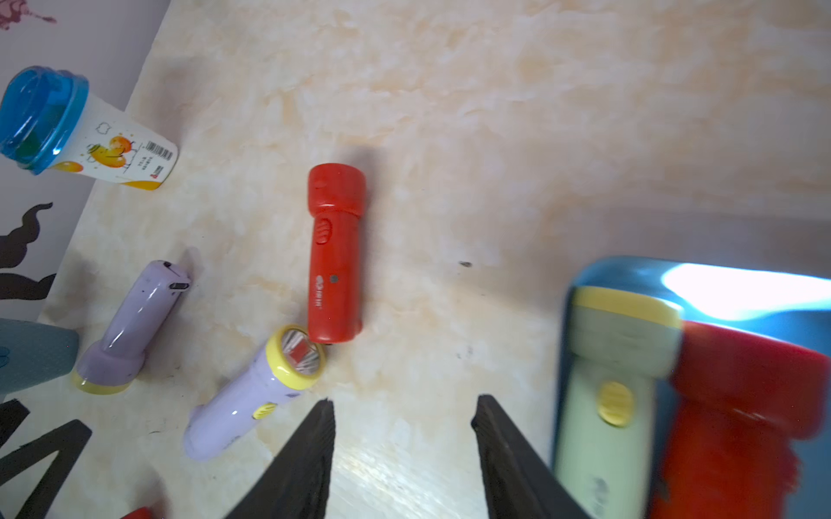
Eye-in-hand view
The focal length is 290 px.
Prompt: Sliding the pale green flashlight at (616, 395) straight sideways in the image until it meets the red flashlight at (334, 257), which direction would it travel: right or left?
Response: left

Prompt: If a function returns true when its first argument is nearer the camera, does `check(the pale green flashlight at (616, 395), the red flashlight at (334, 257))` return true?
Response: yes

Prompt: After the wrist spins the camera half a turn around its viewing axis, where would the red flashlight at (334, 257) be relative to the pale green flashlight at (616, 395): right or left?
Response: right

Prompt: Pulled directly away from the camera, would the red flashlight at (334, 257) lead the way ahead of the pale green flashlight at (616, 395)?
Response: yes

